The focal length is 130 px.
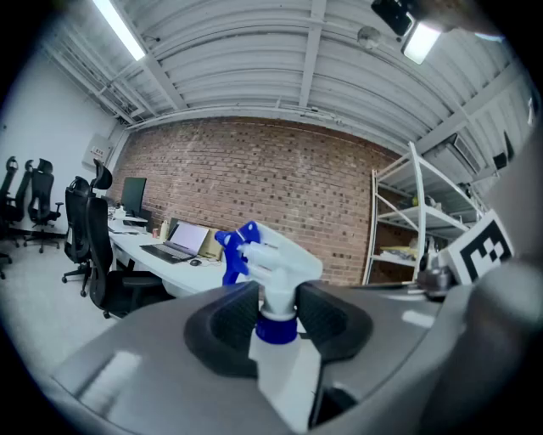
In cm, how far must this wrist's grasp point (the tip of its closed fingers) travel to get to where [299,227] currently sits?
115.2

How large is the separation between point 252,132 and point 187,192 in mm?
1057

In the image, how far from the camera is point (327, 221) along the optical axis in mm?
1243

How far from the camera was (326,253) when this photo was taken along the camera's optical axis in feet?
3.934

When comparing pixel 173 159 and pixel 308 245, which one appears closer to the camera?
pixel 308 245

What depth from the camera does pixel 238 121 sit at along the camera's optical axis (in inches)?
55.87

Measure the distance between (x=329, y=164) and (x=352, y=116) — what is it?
0.867 m

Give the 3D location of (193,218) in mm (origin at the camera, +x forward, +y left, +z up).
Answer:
(1244, 844, -13)

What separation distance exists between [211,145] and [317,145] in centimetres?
128.6

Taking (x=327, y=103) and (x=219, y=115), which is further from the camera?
(x=219, y=115)

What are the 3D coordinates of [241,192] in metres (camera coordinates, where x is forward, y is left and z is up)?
(1.284, 0.324, 0.259)

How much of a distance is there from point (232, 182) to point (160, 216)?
97.9 cm

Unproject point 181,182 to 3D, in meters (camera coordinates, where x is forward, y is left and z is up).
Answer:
(1.305, 1.089, 0.420)

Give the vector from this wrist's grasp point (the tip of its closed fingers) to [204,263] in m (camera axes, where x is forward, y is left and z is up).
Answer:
(0.678, 0.472, -0.263)

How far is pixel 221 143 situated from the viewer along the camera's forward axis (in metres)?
1.370

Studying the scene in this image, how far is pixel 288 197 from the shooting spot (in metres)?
1.276

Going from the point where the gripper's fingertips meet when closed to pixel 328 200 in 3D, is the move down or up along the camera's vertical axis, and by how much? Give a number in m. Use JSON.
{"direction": "up", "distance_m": 0.228}

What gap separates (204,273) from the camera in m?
0.634

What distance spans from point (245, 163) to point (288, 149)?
0.509 m

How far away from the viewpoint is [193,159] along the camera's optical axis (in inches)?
52.93

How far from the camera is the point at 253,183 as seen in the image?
1.297m

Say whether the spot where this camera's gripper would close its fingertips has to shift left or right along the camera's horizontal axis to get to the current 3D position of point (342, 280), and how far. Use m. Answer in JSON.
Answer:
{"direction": "right", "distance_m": 0.714}

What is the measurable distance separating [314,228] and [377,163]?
1292mm

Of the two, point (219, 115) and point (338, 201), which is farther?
point (219, 115)

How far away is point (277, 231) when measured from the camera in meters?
1.225
